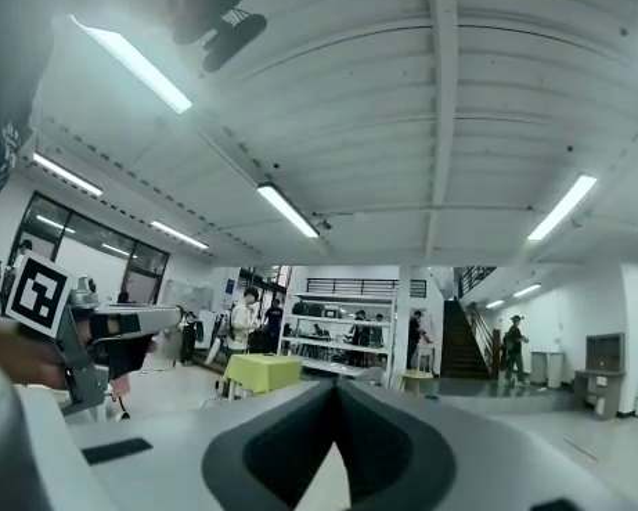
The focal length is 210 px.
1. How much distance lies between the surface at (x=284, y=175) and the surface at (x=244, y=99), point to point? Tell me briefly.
Around 0.96 meters.
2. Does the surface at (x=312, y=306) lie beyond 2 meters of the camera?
Yes.
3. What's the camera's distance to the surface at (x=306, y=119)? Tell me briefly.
Somewhere near 1.66 meters.
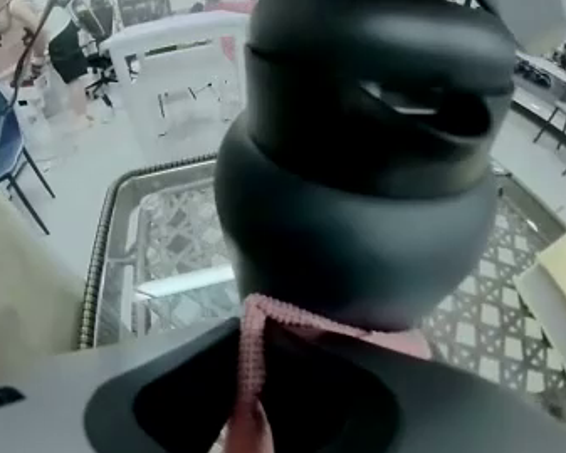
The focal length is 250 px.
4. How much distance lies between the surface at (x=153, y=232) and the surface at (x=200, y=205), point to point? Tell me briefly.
Around 0.07 meters.
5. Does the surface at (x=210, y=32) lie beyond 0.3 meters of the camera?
Yes.
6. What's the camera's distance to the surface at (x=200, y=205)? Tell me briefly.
Somewhere near 0.33 meters.
